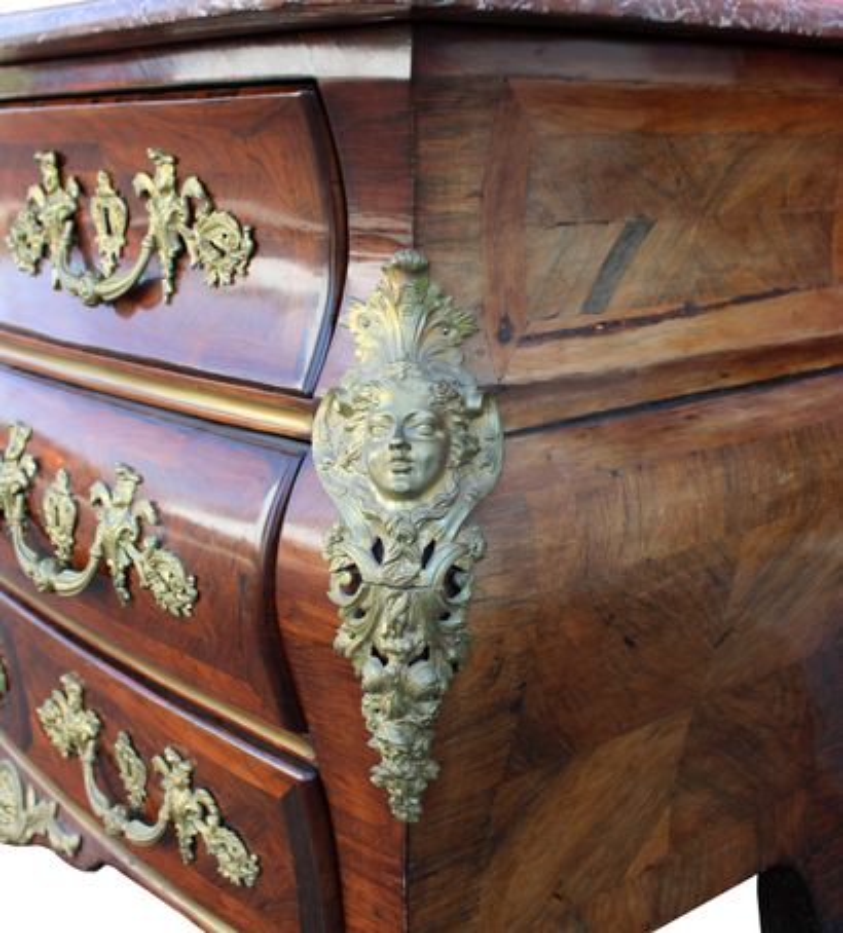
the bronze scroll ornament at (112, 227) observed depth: 1.37 m.
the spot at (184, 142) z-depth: 1.28 m.
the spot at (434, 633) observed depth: 1.13 m.
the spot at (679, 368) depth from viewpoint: 1.28 m.
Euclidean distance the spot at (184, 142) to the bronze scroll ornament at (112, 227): 0.12 m.
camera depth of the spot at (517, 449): 1.18 m.
